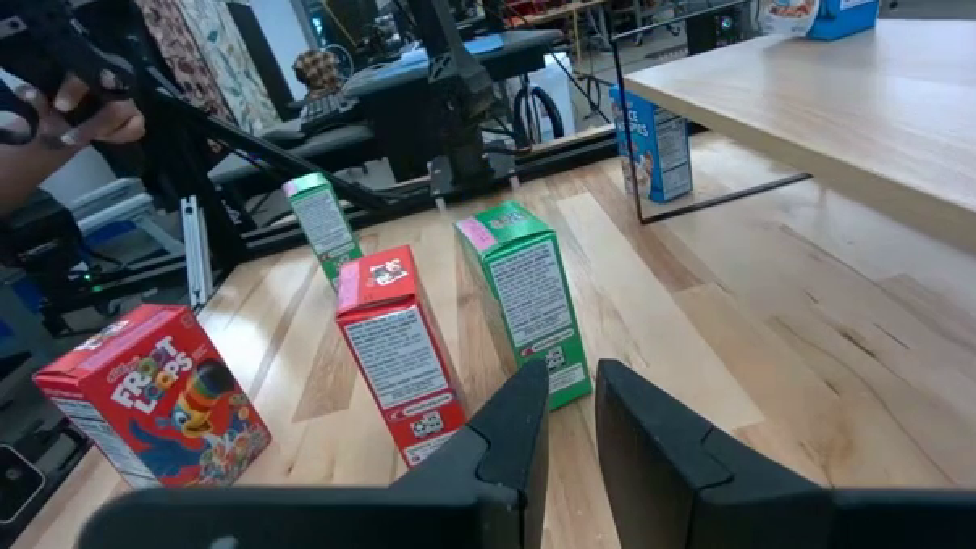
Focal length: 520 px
Prompt: Which way should the red box at column 141, row 386 be pushed to move it toward the nearest side edge of the photo, right or left?
Response: Left.

Prompt: Suppose the image is cut in two down the middle and only the left piece is saved. Is the red box at column 141, row 386 in the saved piece?
Response: Yes.

